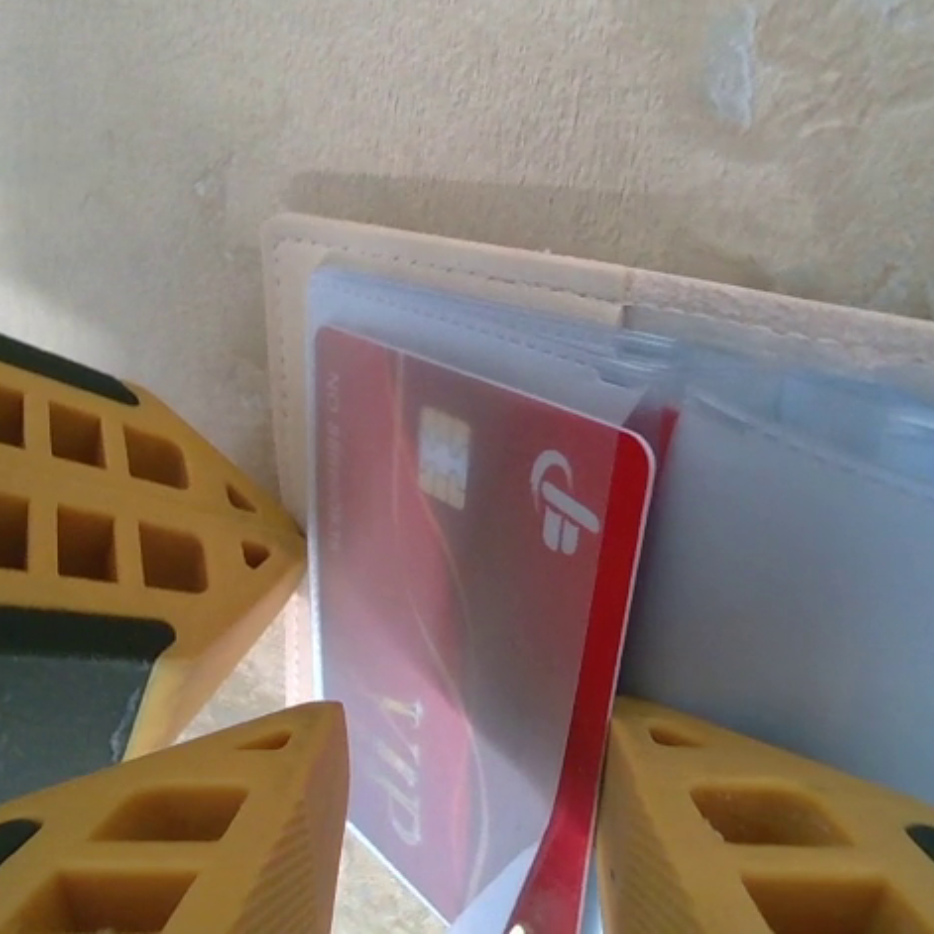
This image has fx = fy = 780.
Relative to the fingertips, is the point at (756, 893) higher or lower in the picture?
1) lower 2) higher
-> 1) lower
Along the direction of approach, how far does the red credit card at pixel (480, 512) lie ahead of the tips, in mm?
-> 9 millimeters
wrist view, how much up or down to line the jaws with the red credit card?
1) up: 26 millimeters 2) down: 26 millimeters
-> 1) up: 26 millimeters
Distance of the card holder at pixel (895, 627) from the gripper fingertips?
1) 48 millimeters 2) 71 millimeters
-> 1) 48 millimeters
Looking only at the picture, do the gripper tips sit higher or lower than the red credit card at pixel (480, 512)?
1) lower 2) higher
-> 1) lower
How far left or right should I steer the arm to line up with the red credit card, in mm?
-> right: 1 millimeter
